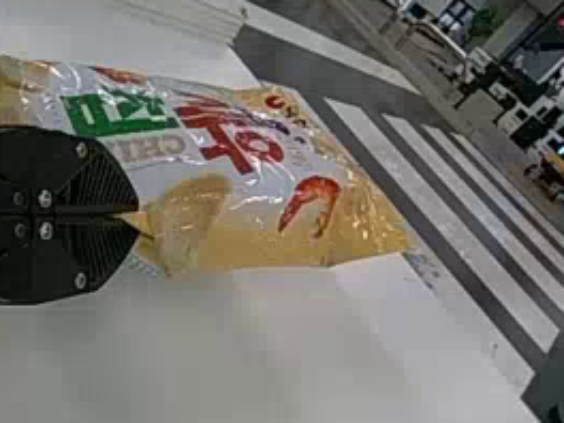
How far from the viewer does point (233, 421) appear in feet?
0.88

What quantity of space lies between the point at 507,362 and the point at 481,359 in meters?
2.07

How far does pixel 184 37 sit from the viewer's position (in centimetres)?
62.9

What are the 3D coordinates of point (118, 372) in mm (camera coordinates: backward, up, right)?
(-247, -86, -87)

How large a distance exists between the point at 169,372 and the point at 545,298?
3.71 m

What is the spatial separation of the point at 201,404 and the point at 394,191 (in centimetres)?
285.0

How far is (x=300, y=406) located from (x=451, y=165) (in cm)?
451.3

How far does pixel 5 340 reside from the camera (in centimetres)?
22.3

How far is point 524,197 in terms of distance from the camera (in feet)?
18.15

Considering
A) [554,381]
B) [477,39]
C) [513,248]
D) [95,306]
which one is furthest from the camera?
[477,39]

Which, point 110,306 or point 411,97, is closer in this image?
point 110,306

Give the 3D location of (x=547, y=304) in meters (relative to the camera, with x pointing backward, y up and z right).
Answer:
(-3.268, -0.660, 1.885)

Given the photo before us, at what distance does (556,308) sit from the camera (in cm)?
330.1

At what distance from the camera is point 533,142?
8086 millimetres

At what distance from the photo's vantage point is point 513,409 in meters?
0.46

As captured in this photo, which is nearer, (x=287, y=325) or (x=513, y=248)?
(x=287, y=325)

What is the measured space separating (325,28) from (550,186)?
3653mm

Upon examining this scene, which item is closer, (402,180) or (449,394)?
(449,394)

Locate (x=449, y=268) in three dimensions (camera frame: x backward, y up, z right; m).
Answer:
(-2.656, -0.325, 0.961)

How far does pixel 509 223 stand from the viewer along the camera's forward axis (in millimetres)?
4198

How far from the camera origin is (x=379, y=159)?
3.26 m

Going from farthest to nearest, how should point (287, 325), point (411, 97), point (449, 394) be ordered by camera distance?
point (411, 97) > point (449, 394) > point (287, 325)

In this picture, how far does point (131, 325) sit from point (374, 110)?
13.476 feet
